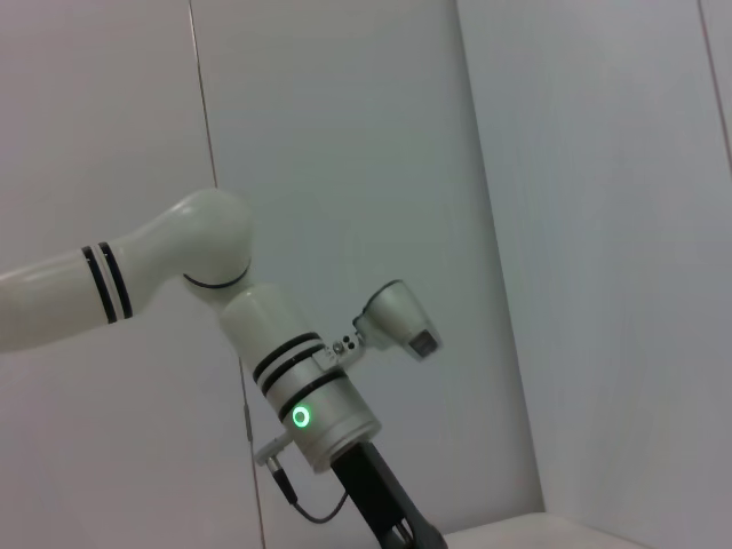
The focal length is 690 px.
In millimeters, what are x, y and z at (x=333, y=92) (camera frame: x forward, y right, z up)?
(948, -55, 252)

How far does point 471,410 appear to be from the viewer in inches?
38.14

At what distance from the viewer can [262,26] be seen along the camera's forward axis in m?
0.92

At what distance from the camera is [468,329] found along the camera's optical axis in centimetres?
98.1

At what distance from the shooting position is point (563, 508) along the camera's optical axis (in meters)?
0.93

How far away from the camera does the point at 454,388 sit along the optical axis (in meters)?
0.96

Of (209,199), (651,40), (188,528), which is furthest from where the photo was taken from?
(188,528)

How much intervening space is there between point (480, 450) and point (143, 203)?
0.56 m

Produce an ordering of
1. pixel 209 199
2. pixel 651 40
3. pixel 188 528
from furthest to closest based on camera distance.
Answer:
1. pixel 188 528
2. pixel 651 40
3. pixel 209 199

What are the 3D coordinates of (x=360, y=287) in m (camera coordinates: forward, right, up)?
(0.935, -0.017, -0.015)

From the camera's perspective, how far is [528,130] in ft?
2.86

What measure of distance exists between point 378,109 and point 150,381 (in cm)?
47.2

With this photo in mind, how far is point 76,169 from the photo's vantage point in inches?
32.75

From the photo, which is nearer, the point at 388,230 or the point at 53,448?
the point at 53,448

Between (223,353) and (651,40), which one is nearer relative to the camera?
(651,40)

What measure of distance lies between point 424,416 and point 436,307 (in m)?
0.15

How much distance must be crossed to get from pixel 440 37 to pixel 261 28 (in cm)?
26.0

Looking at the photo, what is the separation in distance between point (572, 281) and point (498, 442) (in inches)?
10.83

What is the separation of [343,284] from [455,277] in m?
0.17

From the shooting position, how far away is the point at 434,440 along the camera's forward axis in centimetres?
94.2

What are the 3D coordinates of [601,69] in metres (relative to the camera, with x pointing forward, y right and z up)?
(0.735, 0.239, 0.218)

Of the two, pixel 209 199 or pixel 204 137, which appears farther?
pixel 204 137

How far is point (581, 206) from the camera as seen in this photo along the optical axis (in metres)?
0.80
